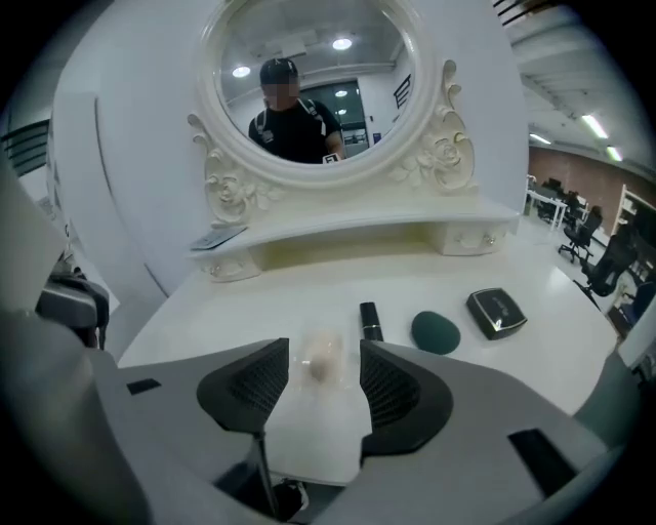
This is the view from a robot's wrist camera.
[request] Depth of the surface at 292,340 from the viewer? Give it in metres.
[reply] around 0.184 metres
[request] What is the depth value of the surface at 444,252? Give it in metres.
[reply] around 0.262 metres
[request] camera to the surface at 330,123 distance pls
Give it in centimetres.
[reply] around 26.6 centimetres
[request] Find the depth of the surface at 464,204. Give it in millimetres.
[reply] around 245 millimetres
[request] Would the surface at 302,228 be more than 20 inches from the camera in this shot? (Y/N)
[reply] N
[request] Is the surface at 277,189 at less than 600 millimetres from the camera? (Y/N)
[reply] Y
